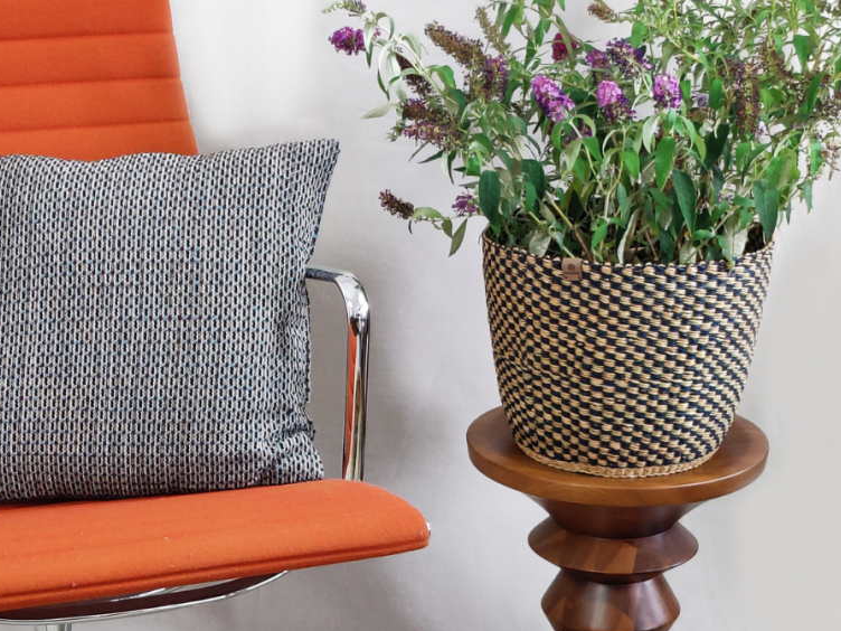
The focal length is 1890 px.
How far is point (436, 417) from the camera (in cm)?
260.0
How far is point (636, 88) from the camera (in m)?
1.994
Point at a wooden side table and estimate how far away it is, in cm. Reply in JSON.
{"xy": [614, 533], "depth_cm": 212.6}
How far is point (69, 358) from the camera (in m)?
2.117
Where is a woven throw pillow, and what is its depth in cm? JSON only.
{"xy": [115, 326], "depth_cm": 212.2}
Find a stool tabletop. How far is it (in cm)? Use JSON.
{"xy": [613, 489], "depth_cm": 205.2}
